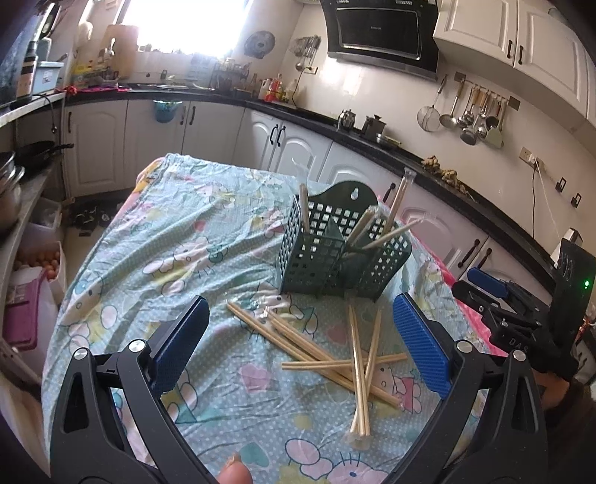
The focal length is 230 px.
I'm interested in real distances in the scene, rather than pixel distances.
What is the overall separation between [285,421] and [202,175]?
0.564m

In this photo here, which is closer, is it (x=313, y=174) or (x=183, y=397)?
(x=183, y=397)

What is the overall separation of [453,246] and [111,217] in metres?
1.725

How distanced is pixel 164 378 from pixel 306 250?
23.3 centimetres

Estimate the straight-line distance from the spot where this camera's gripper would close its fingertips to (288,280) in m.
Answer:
0.185

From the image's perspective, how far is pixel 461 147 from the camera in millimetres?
995

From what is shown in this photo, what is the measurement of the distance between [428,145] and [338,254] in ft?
4.133

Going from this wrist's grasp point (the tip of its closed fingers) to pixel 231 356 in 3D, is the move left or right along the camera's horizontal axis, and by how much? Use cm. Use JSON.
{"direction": "left", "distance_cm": 7.1}

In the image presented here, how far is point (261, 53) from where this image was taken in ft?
5.268

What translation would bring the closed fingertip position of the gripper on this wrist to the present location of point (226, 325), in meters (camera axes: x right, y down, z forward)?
(-0.081, 0.066, 0.111)

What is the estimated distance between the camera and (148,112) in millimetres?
994

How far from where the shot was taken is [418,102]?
3.627 feet

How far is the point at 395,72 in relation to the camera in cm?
114.6

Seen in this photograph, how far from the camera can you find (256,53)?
1.584m

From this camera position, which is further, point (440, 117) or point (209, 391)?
point (440, 117)

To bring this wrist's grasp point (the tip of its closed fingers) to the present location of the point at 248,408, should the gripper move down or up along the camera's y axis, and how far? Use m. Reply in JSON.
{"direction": "down", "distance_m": 0.132}

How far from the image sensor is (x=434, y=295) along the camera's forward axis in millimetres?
429

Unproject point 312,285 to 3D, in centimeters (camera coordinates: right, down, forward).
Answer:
(2.2, 7.0, 32.6)

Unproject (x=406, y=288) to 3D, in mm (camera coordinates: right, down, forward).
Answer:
(221, 104, 422)

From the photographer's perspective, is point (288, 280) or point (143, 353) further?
point (288, 280)

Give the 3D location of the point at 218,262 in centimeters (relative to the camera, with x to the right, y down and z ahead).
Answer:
(-11.8, 3.7, 32.9)

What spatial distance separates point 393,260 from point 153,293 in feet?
1.100

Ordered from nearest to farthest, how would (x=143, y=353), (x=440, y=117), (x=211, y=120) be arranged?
(x=143, y=353)
(x=440, y=117)
(x=211, y=120)

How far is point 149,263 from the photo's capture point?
0.276 meters

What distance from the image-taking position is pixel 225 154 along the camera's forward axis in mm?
1565

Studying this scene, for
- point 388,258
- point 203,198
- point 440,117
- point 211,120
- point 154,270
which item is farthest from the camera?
point 211,120

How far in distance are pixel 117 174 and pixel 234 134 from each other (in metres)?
0.871
